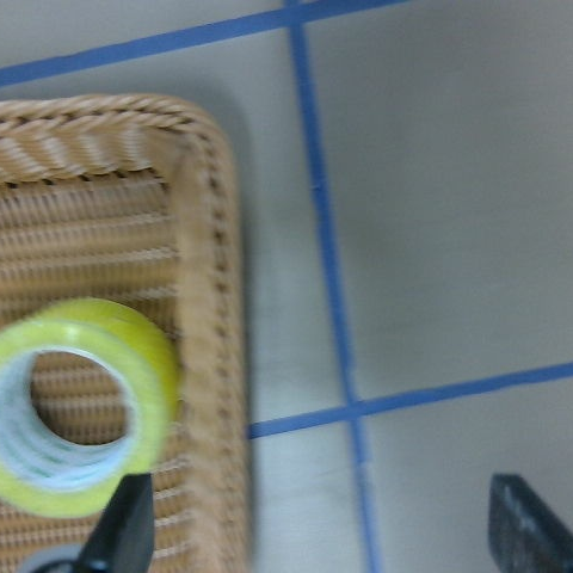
Would moving the gripper 20 centimeters in its pointing direction leave it still before the tape seen at x=49, y=476?
Options: Yes | No
Answer: No
lateral delta fingertips to the tape seen at x=49, y=476
Options: left by 13.8 centimeters | right by 13.8 centimeters
Answer: left by 13.8 centimeters
